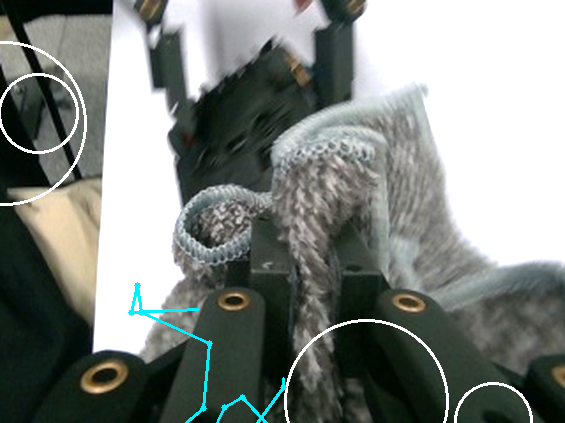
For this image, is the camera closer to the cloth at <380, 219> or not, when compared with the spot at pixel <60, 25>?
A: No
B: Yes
B
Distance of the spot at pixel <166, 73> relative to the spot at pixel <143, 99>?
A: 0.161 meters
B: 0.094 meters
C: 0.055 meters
B
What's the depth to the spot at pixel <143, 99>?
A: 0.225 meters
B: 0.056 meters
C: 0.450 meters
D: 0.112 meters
A
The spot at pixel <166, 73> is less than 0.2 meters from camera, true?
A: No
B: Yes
B
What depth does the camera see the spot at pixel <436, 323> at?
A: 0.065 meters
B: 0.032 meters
A
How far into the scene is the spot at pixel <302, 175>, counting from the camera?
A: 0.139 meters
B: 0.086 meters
B
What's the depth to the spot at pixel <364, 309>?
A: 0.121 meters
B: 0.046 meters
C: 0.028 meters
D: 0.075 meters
D
